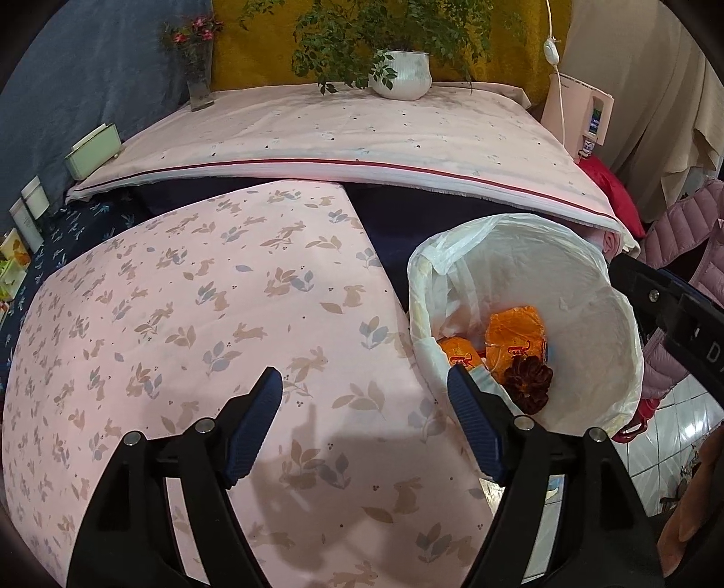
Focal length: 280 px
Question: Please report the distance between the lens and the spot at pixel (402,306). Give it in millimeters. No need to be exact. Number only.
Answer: 240

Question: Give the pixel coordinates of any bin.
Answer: (520,235)

